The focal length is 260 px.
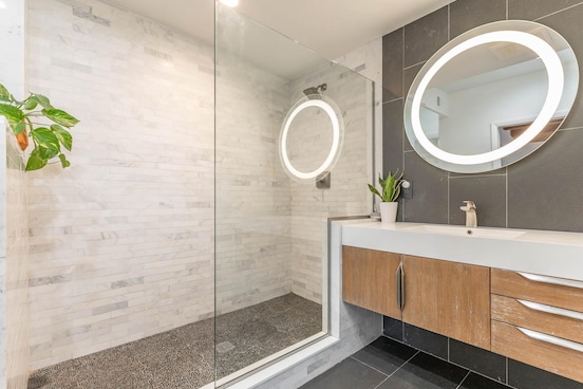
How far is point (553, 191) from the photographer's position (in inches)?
56.4

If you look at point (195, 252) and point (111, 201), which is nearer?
point (111, 201)

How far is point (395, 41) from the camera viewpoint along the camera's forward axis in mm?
2129

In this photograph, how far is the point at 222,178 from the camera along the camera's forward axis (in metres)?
1.48

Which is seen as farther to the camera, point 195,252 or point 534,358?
point 195,252

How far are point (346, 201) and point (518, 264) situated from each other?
1125 millimetres

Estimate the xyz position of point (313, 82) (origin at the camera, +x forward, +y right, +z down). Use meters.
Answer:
(1.96, 0.16, -0.82)

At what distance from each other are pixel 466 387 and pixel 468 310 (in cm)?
61

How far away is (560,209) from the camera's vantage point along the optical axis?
1.41 meters

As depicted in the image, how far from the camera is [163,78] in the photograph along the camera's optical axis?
86.7 inches

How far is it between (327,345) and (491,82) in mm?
1986

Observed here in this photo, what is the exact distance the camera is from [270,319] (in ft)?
5.89

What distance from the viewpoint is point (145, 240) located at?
81.9 inches

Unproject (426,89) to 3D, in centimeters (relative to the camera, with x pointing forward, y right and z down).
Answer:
(194, 99, -77)

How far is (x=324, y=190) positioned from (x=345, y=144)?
46cm

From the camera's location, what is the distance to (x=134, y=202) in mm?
2041

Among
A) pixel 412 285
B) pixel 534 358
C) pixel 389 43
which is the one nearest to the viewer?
pixel 534 358

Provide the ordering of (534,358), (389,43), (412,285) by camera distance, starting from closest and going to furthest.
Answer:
(534,358)
(412,285)
(389,43)

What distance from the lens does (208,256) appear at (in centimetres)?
242

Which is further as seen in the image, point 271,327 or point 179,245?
point 179,245

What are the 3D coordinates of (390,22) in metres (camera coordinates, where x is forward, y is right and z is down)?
(2.05, 0.77, -1.32)

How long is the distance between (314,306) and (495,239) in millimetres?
1235

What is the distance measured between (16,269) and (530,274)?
226cm
